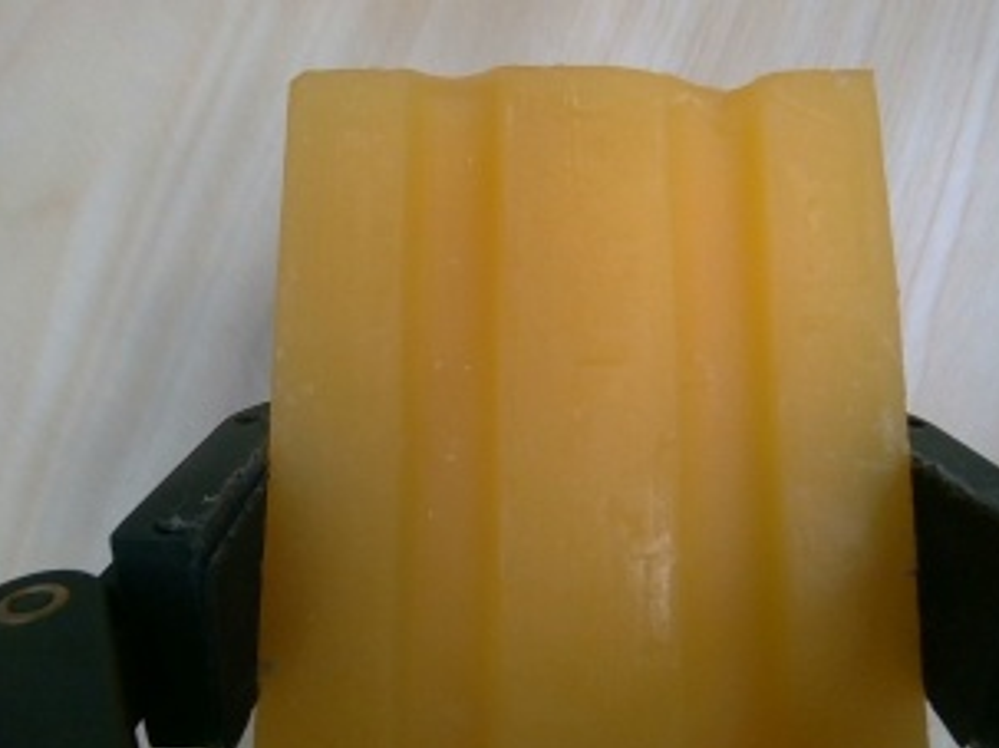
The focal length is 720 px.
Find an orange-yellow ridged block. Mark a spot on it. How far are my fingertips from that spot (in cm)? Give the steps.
Where the fingertips would meet: pixel (565, 443), depth ≈ 11.4 cm
Orange-yellow ridged block: pixel (581, 430), depth ≈ 7.4 cm
Ahead = object depth - fingertip depth = 7.4 - 11.4 = -4.0 cm
Right of the fingertips ≈ -0.2 cm
Down from the fingertips ≈ -0.4 cm
Straight-line distance = sqrt(ahead^2 + right^2 + down^2) = sqrt((-4.0)^2 + (-0.2)^2 + (-0.4)^2) = 4.0 cm
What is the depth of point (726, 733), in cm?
7.1
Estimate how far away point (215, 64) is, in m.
0.141
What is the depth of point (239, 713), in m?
0.072
